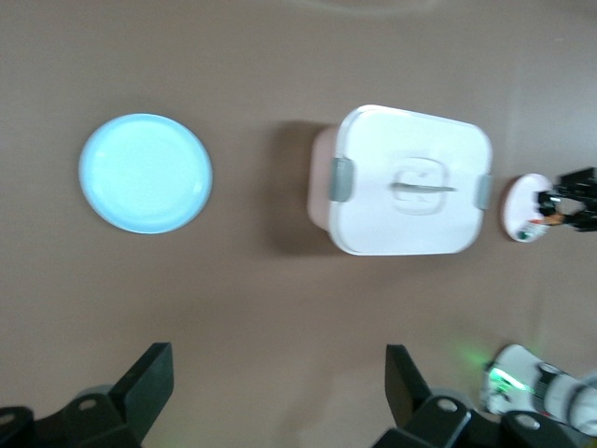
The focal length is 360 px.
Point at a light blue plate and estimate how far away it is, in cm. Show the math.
Pixel: (144, 165)
Edges: (145, 114), (145, 232)
Size in the image = 232 - 114 = 118 px
Physical size ≈ 18.4 cm
Distance from the camera = focal length × physical size / size in the image = 360 × 18.4 / 118 = 56.1 cm
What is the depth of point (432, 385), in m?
0.955
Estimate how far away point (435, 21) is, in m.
0.757
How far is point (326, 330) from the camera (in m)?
0.777
